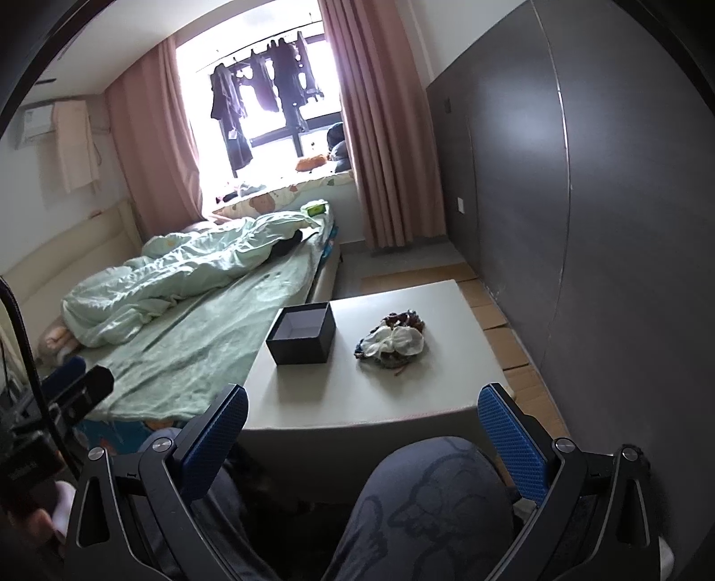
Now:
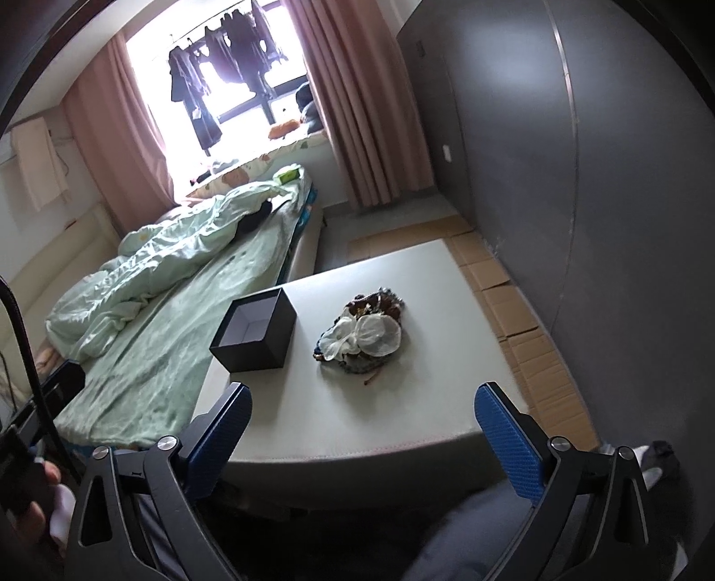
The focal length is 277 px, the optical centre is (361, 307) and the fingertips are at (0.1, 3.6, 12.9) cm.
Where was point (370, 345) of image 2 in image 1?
[401, 347]
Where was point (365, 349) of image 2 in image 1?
[398, 349]
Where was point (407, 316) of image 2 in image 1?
[426, 332]
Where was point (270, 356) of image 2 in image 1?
[320, 351]
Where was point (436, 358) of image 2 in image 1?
[448, 362]
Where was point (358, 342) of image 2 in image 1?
[393, 344]
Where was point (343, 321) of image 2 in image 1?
[382, 329]
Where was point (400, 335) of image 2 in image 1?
[423, 342]
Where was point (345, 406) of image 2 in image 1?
[380, 390]
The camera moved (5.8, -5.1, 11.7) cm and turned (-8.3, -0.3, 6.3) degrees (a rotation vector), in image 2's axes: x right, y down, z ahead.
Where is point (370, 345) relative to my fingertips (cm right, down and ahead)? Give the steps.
In image 1: (401, 347)
Lens distortion: small
Corrected for the turn = (401, 347) rotated by (8.3, 0.3, -6.3) degrees = (404, 302)
Parallax in y = 302 - 345 = -43 px
Pixels from centre = 302 - 307 = -5 px
Depth = (focal length * move down - pixels from centre * move ahead) / parallax = (277 * (-5.1) - (-5) * 11.7) / (-43) = (-1412.7 - (-58.5)) / (-43) = -1354.2 / (-43) = 31.5 cm
Right of the camera = (x - centre x) * depth / focal length = (370 - 361) * 31.5 / 277 = 1.0 cm
Down from the camera = (y - centre y) * depth / focal length = (345 - 307) * 31.5 / 277 = 4.3 cm
Offset = (right, down, depth) - fingertips = (1.0, 4.3, 31.5) - (0.1, 3.6, 12.9) = (0.9, 0.7, 18.6) cm
Between the fingers? no
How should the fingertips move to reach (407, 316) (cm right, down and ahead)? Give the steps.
In image 1: (426, 332)
Lens distortion: small
Corrected for the turn = (426, 332) rotated by (8.3, 0.3, -6.3) degrees = (428, 285)
Parallax in y = 285 - 316 = -31 px
Pixels from centre = 285 - 307 = -22 px
Depth = (focal length * move down - pixels from centre * move ahead) / parallax = (277 * (-5.1) - (-22) * 11.7) / (-31) = (-1412.7 - (-257.4)) / (-31) = -1155.3 / (-31) = 37.3 cm
Right of the camera = (x - centre x) * depth / focal length = (407 - 361) * 37.3 / 277 = 6.2 cm
Down from the camera = (y - centre y) * depth / focal length = (316 - 307) * 37.3 / 277 = 1.2 cm
Offset = (right, down, depth) - fingertips = (6.2, 1.2, 37.3) - (0.1, 3.6, 12.9) = (6.1, -2.4, 24.4) cm
Between the fingers? no
